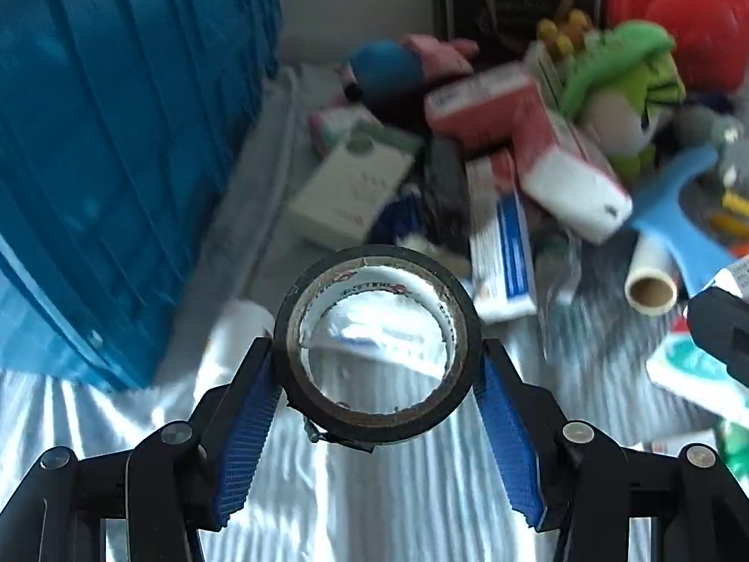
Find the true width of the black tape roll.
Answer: The real-world width of the black tape roll is close to 5.4 cm.
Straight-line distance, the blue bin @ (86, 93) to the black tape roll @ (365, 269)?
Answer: A straight line from the blue bin @ (86, 93) to the black tape roll @ (365, 269) would be 17.3 cm long.
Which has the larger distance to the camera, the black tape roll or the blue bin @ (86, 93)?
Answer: Of the black tape roll and the blue bin @ (86, 93), the more distant from the viewpoint is the blue bin.
